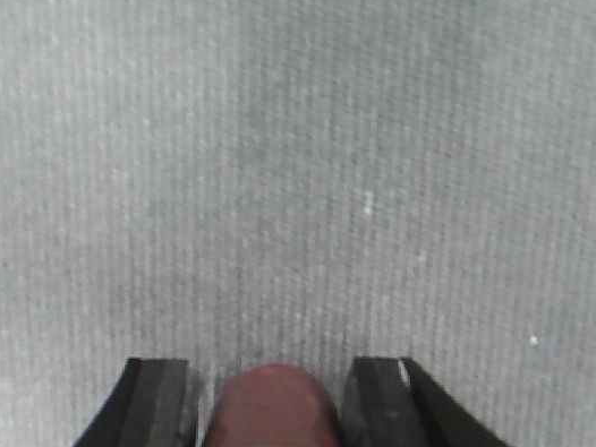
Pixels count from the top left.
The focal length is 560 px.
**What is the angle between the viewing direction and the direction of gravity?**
8 degrees

